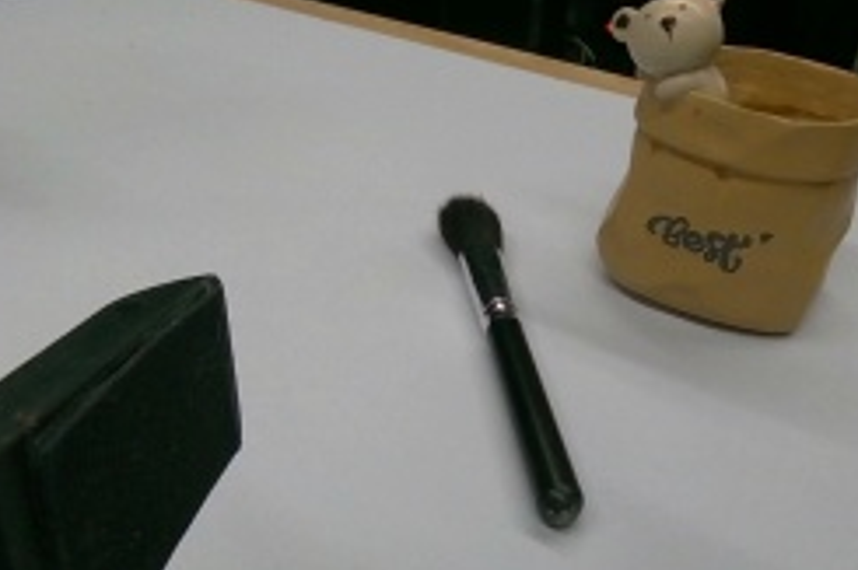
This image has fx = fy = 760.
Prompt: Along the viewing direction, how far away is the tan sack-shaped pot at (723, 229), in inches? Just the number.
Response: 9.4

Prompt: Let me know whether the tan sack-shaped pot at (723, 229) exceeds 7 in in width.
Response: No

